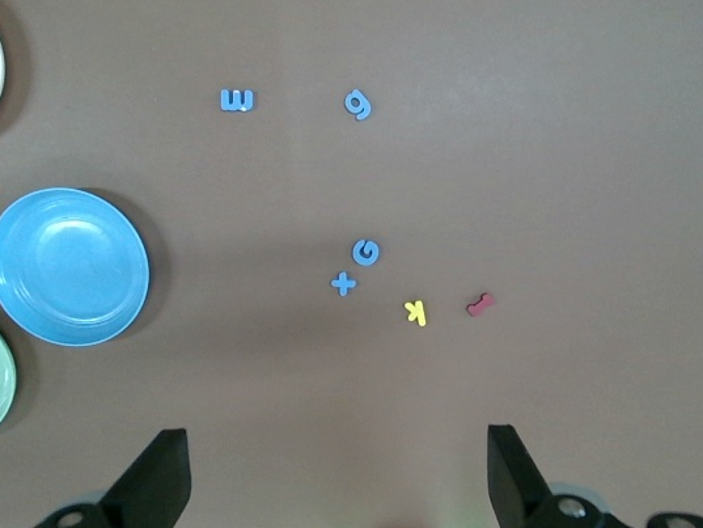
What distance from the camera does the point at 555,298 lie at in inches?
24.95

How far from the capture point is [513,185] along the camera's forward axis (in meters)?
0.607

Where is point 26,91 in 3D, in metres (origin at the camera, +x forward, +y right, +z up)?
(0.611, -0.388, 0.207)

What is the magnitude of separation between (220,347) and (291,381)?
0.102m

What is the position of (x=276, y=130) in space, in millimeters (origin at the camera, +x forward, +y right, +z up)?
(607, -89, 161)

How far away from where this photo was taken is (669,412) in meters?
0.659

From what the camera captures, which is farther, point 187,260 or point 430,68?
point 187,260

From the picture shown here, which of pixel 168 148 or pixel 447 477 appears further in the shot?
pixel 447 477

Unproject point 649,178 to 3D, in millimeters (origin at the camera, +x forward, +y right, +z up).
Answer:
(597, 364, 104)

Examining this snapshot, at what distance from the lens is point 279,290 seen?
0.649 meters

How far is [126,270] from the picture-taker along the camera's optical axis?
25.29 inches

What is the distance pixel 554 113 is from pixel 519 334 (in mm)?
278

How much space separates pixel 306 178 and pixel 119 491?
1.716 ft

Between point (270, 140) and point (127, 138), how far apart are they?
174mm

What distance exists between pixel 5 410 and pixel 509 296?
670 mm

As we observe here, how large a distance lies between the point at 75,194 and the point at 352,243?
338 millimetres

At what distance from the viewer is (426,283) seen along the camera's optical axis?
2.094 feet

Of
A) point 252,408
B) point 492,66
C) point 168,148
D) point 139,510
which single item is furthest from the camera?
point 252,408

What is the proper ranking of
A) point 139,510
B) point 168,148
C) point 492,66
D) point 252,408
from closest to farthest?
point 139,510 < point 492,66 < point 168,148 < point 252,408

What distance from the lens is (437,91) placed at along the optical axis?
0.588 m

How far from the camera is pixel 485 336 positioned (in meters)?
0.649

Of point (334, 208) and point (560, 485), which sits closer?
point (334, 208)

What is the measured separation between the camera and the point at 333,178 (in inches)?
24.26
